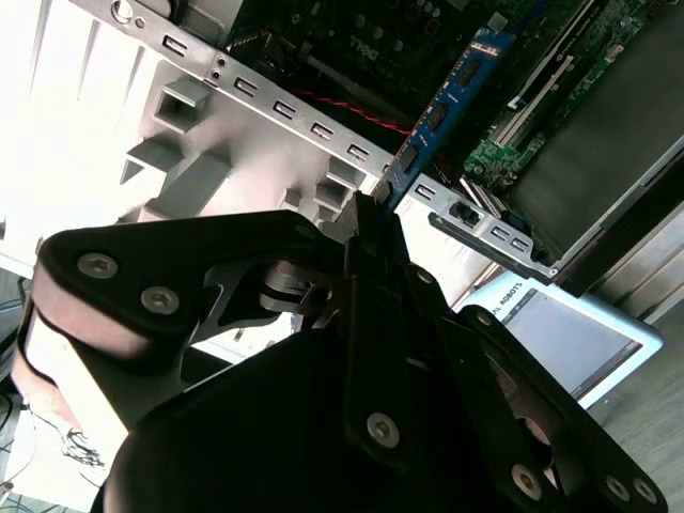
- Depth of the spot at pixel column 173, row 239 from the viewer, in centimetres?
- 9cm
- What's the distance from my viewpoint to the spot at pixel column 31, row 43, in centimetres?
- 36cm
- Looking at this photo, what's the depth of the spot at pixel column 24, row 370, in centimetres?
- 9cm
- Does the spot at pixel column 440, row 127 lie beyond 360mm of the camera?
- no
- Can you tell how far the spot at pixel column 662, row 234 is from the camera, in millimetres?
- 434mm
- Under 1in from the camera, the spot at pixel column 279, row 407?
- no
